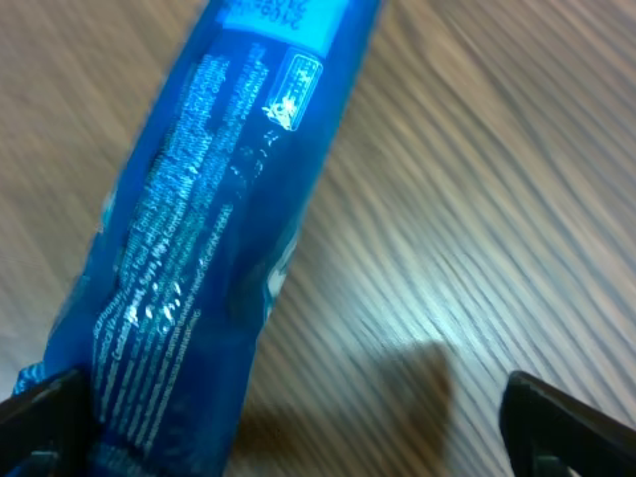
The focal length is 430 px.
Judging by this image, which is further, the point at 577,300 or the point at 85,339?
the point at 577,300

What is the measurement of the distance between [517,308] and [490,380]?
22 mm

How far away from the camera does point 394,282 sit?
12.4cm

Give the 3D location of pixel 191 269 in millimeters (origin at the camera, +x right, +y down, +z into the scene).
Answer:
(-25, 6, 85)

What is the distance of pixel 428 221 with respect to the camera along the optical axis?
4.98 inches

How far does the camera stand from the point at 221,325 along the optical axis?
88mm

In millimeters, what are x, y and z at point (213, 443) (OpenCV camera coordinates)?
(-23, 45, 92)

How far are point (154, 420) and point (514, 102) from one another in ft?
0.426

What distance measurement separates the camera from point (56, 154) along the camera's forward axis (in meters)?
0.120

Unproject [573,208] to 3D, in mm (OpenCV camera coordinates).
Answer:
(75, -9, 130)

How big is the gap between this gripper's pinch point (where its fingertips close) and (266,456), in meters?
0.033

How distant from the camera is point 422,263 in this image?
0.125m

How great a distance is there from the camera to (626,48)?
0.138m

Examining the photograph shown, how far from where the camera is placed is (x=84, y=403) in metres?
0.084

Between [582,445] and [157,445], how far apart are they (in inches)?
2.99

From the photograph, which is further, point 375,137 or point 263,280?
point 375,137

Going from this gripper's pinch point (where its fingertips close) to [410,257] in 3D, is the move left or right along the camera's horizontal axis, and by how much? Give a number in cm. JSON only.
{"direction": "right", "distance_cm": 3.2}

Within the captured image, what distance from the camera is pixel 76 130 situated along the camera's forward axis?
121 millimetres

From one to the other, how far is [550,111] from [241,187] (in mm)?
101

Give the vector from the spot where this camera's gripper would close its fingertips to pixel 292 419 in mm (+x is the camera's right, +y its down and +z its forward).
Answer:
(-1, 15, 22)

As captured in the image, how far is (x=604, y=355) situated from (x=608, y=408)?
0.014 m

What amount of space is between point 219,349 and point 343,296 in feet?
0.144

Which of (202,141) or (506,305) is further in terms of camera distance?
(506,305)

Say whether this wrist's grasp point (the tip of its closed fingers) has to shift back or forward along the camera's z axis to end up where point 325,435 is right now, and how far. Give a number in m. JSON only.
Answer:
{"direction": "forward", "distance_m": 0.022}

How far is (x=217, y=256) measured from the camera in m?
0.087
